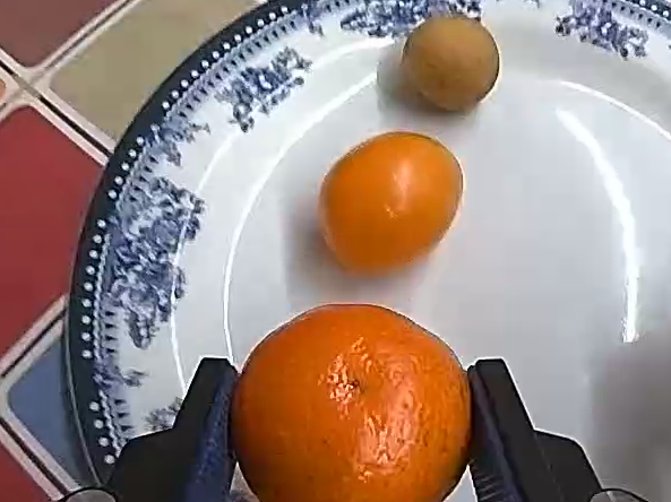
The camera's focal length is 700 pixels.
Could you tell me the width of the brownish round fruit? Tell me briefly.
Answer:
Edge to edge, the brownish round fruit spans 1 in.
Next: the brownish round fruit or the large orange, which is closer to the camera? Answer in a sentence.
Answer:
From the camera's viewpoint, the closer of the brownish round fruit and the large orange is the large orange.
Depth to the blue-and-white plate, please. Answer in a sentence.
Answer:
The distance from the camera to the blue-and-white plate is 7 in.
